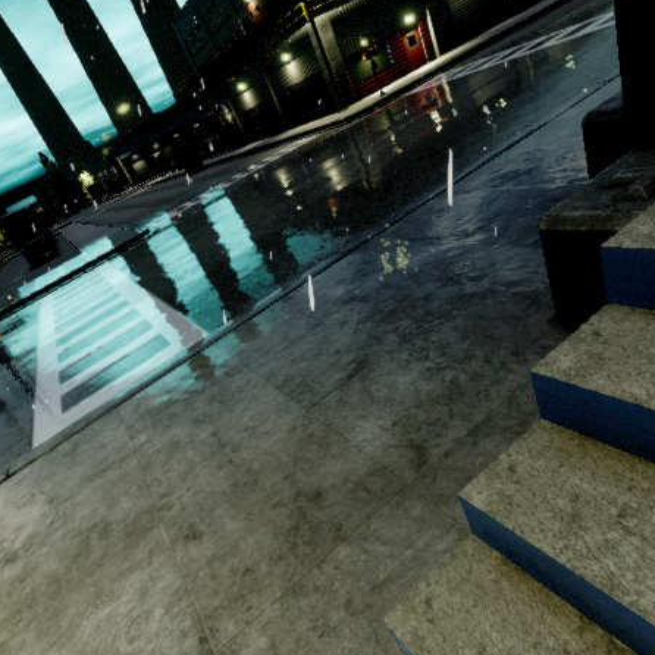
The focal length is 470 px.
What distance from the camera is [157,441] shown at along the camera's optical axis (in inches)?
171

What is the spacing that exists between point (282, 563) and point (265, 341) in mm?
2992

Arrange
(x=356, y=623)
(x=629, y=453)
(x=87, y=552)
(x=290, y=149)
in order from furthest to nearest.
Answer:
(x=290, y=149) → (x=87, y=552) → (x=356, y=623) → (x=629, y=453)

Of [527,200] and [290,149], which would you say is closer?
[527,200]

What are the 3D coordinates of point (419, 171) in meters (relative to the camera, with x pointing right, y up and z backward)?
(1.88, 3.24, -10.14)

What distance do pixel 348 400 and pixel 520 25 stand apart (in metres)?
31.7

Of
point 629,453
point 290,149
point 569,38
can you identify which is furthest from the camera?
point 290,149

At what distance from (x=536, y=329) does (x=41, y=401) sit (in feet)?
24.8

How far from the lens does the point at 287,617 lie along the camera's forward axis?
2.31 meters

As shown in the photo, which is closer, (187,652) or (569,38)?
(187,652)

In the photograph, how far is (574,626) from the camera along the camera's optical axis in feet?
4.95

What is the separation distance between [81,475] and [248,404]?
5.99ft

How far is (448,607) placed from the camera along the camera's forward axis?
1.70 m

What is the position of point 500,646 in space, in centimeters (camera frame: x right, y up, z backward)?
(57, -106, -153)

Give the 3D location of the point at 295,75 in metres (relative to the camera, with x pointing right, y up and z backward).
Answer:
(-2.17, 16.41, -31.81)

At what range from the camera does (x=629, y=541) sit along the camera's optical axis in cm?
144

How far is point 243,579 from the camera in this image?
261cm

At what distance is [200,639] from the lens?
238cm

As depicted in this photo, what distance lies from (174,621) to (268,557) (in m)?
0.63

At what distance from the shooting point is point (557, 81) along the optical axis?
1194cm

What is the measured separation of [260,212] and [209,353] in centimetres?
891

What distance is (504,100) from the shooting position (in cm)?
1266
